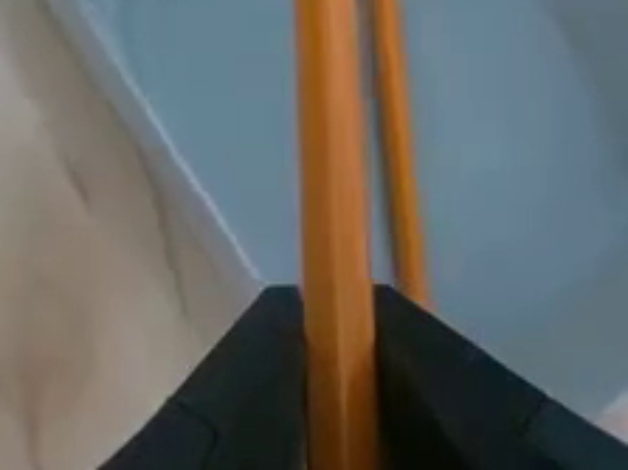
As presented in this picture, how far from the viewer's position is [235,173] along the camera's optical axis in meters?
0.241

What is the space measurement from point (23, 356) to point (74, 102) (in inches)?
2.53

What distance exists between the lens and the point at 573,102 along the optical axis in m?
0.276

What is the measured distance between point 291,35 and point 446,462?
18.4 cm

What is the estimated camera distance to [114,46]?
0.743 feet

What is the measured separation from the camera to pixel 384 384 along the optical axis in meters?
0.092

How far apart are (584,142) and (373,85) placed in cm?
7.1

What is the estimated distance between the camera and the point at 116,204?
0.755 feet

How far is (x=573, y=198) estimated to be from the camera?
278mm

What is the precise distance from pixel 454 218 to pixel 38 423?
0.126m

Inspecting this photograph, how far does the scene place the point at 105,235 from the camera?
23.0 centimetres

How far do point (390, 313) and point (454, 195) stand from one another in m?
0.170

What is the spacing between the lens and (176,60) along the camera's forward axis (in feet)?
0.764

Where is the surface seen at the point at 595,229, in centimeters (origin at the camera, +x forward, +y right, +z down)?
(28.1, 8.3, -0.2)

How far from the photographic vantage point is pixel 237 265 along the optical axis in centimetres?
24.3

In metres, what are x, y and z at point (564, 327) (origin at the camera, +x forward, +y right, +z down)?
(0.274, 0.072, 0.026)

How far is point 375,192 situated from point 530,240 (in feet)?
0.174

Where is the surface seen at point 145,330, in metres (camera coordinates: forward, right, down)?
(0.235, -0.044, 0.024)
